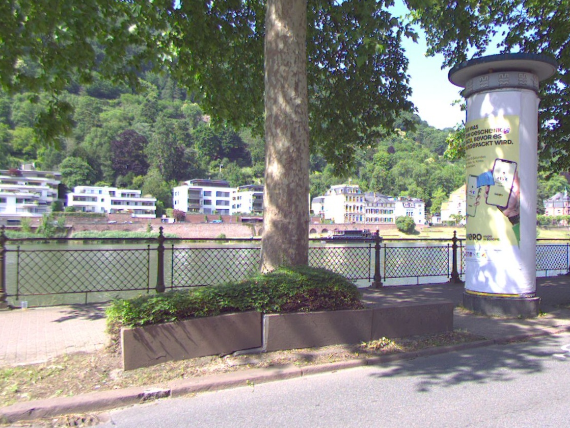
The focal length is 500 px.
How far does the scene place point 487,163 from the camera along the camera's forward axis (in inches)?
335

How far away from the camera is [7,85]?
851 centimetres

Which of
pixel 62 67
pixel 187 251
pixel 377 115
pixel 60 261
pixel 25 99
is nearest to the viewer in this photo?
pixel 62 67

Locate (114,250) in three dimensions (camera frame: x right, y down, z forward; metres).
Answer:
(-2.98, 0.61, 9.04)

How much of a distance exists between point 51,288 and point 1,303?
72 cm

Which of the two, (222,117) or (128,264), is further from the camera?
(222,117)

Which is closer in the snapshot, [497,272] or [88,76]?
[497,272]

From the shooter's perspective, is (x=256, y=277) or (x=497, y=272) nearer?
(x=256, y=277)

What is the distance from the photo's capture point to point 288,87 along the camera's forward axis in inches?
268

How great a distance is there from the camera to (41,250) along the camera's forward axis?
862cm

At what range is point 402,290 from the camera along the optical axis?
34.6ft

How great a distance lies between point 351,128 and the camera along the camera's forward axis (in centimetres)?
1478

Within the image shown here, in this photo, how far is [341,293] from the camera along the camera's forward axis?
640 cm

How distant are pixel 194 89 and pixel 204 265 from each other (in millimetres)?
4410

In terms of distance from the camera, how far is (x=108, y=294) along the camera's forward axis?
30.8 ft

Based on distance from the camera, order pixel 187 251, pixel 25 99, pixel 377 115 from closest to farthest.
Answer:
pixel 25 99 → pixel 187 251 → pixel 377 115

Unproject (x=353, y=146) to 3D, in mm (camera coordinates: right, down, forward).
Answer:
(2149, -2030, 15587)

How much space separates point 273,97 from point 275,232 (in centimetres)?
174

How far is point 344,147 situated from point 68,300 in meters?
9.39

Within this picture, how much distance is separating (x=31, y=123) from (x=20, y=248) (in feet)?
6.72

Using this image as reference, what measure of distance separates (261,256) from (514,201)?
15.1 feet

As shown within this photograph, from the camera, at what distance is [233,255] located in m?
10.1

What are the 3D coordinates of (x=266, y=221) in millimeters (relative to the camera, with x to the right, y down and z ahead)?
(-245, 92, 6829)
